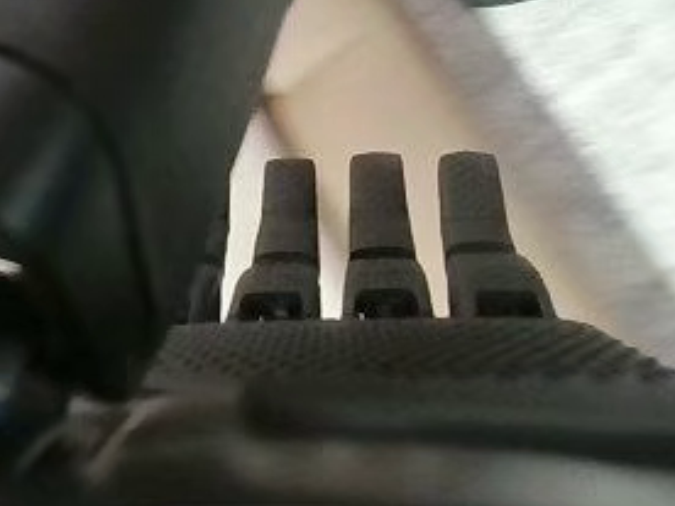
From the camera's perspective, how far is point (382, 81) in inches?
17.49

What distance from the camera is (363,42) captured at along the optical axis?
44.5cm

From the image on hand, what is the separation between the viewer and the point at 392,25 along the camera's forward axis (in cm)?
45.3

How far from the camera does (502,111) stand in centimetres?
69.6

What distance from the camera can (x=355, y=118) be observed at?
0.438m

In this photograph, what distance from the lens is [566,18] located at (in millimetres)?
598

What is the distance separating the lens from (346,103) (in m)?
0.440

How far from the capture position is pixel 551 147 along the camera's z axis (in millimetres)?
695
